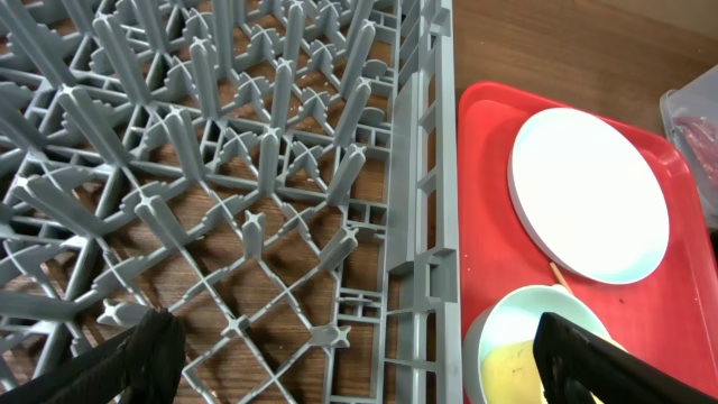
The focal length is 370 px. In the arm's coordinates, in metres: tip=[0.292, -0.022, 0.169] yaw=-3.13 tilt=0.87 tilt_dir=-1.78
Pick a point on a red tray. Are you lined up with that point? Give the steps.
Red tray: pixel (656, 313)
Going straight down, the gripper lands at: (294, 342)
Gap right in the picture ≈ 0.346 m
Gap up in the picture ≈ 0.029 m
Picture right, in the arm's axes = (cos(yaw), sin(yaw)) = (cos(-3.13), sin(-3.13)) = (-1.000, -0.012)
Picture up, in the arm's axes = (-sin(yaw), cos(yaw)) = (0.012, -1.000)
Move = gap right × picture right + gap up × picture up = 0.346 × (-1.000, -0.012) + 0.029 × (0.012, -1.000) = (-0.346, -0.033) m
Goal = tip + move = (0.292, -0.022) + (-0.346, -0.033) = (-0.054, -0.055) m
Distance to move = √((-0.346)² + (-0.033)²) = 0.348 m
Lined up (within 0.02 m)? 0.348 ≥ 0.02, so no
